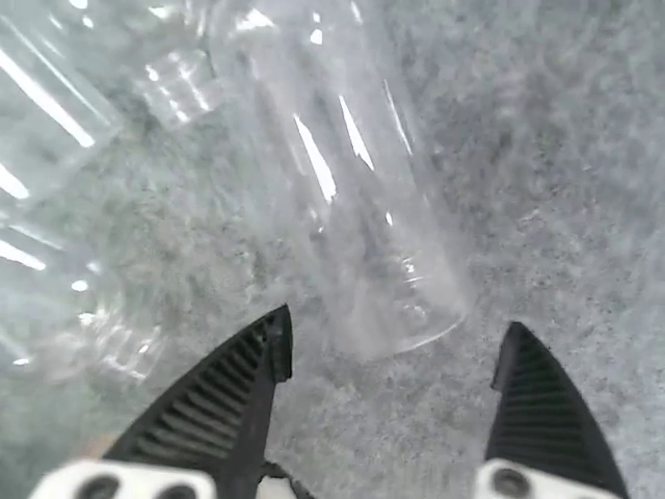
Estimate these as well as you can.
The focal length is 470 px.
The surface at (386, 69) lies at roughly 139 mm from the camera.
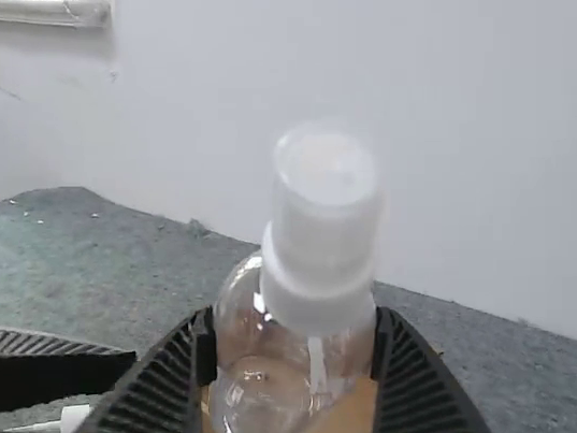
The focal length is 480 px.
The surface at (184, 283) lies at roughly 525 mm from the camera.
